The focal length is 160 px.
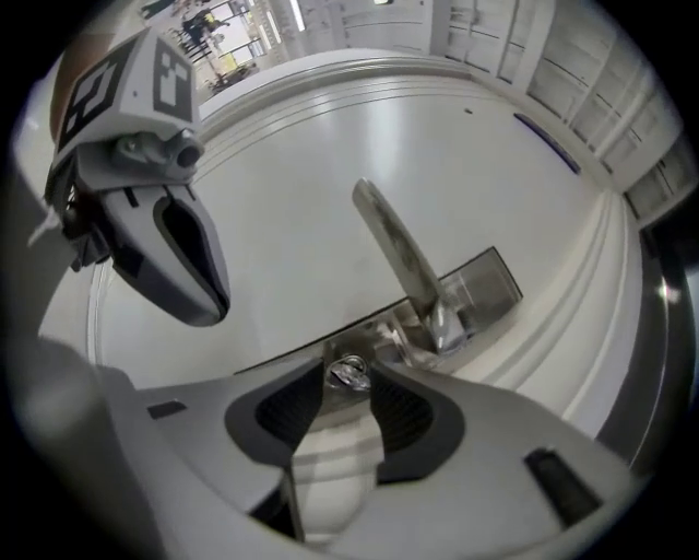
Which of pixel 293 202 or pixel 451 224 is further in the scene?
pixel 293 202

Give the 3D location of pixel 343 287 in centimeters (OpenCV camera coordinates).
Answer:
(-0.5, 1.0, 16.5)

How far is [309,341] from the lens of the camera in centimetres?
15.4

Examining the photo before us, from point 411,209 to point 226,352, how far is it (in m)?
0.279

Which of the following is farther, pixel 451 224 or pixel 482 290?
pixel 451 224

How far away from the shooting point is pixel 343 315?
15.7 cm

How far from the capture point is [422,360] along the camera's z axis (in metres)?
0.123

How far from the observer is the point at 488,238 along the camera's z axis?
157 mm

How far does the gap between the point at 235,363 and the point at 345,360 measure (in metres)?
0.134

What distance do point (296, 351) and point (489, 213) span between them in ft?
0.923

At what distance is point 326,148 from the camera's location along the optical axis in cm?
22.8

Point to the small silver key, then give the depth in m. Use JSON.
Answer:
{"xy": [347, 372], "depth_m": 0.130}

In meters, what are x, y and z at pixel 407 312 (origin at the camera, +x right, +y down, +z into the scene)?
(0.052, 0.031, 0.137)

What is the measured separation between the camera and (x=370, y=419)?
0.114m

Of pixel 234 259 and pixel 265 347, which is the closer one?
pixel 265 347

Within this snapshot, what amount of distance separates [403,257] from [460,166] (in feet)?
0.733

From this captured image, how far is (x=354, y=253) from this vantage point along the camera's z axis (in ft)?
0.570

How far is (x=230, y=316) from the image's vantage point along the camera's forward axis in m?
0.171
